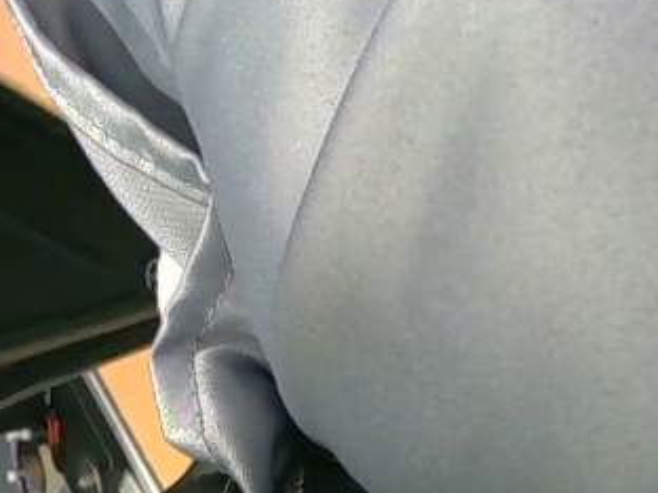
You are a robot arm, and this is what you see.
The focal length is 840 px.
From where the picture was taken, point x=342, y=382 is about 103 mm away.
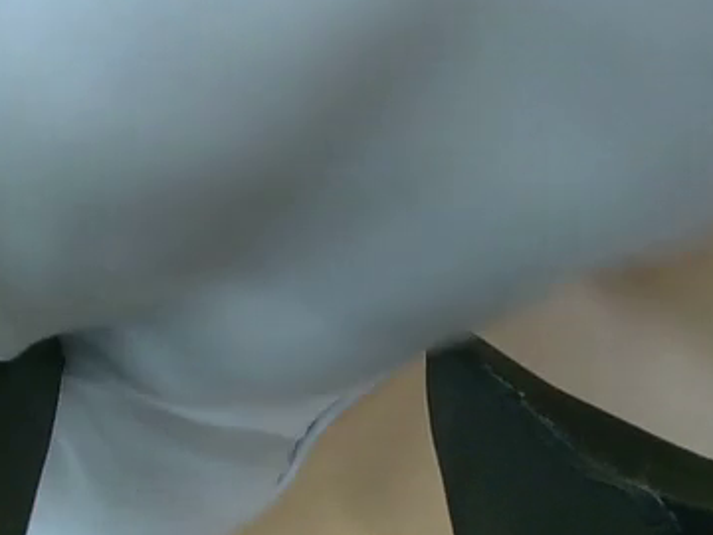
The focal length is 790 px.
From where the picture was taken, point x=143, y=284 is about 128 mm away.
